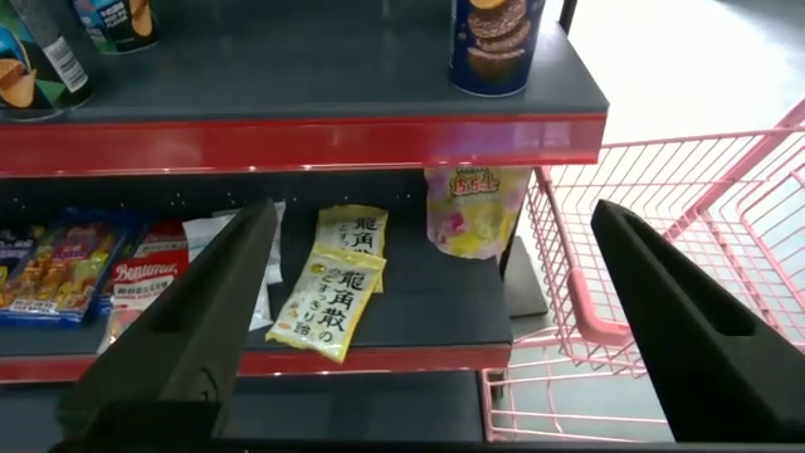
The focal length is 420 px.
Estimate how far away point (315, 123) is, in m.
0.317
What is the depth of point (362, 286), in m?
0.674
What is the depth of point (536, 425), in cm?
95.7
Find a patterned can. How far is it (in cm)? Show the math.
Pixel: (496, 24)
Edges: (452, 45), (534, 49)
Size in pixels = √((534 − 452)² + (49 − 45)²) = 82 px
Actual size ≈ 6.0 cm
Distance = focal length × actual size / size in pixels = 420 × 6.0 / 82 = 30.7 cm
